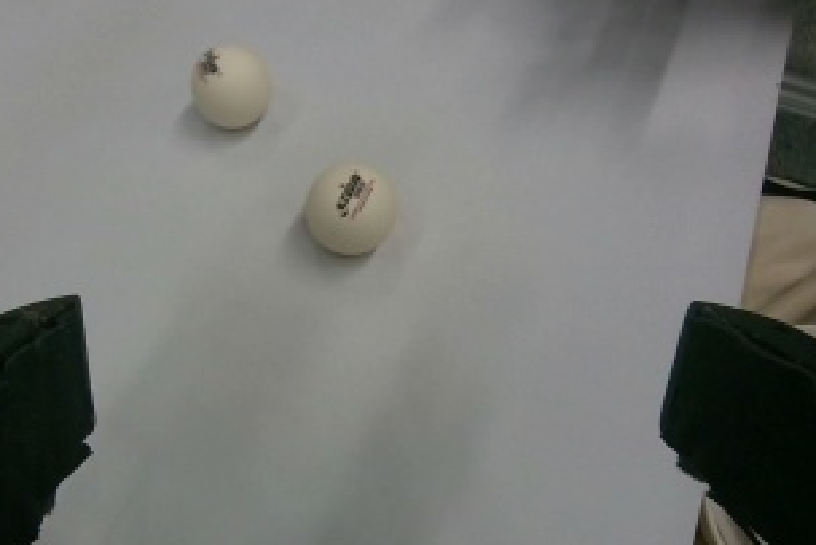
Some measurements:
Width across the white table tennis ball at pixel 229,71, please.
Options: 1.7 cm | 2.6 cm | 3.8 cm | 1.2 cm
3.8 cm
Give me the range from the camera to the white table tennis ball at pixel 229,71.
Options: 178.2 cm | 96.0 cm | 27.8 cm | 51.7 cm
27.8 cm
